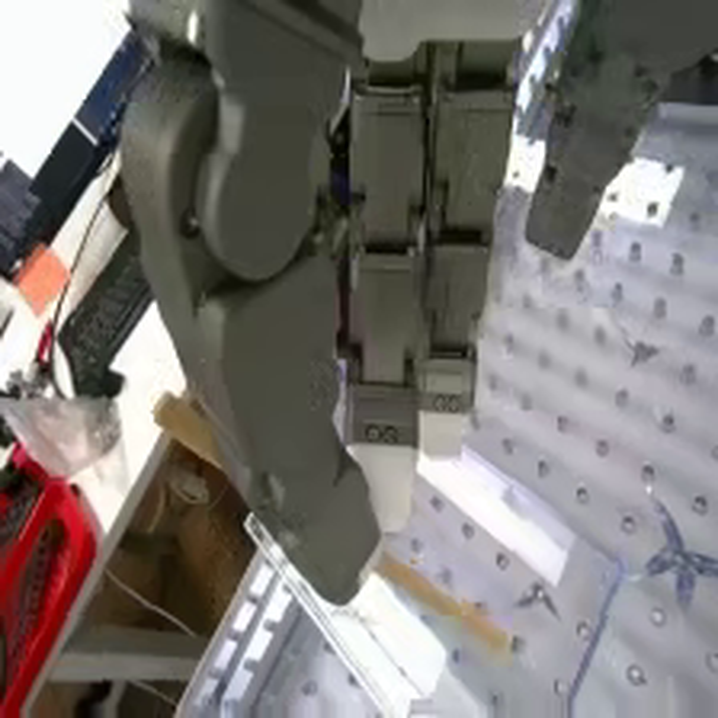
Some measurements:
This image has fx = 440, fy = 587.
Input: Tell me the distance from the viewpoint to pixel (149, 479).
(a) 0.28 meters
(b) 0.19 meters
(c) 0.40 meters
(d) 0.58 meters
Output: d
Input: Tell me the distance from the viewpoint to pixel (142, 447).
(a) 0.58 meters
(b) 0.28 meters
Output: a
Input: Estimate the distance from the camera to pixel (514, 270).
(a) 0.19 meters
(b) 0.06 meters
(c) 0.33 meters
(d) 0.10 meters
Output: c
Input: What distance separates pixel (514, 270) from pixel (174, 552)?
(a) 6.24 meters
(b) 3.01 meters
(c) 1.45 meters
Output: c
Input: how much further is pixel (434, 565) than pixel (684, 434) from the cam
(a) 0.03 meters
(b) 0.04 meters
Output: b
